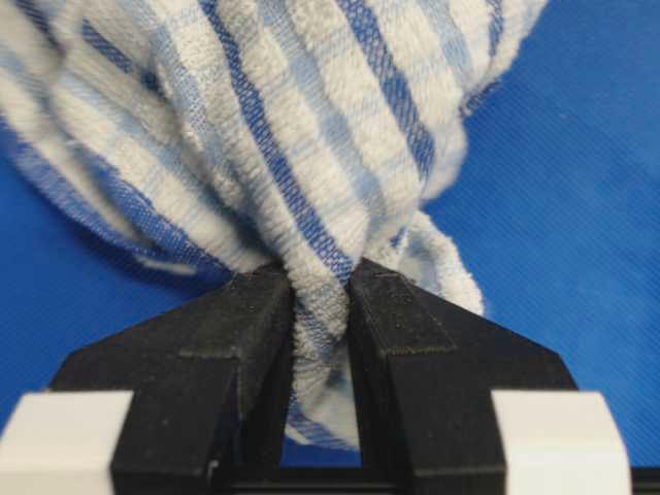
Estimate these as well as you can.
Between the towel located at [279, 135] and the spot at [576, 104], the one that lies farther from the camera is the spot at [576, 104].
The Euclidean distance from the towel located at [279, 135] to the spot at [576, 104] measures 0.096 m.
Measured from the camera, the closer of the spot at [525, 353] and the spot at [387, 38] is the spot at [525, 353].
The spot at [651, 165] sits 0.171 m from the camera.
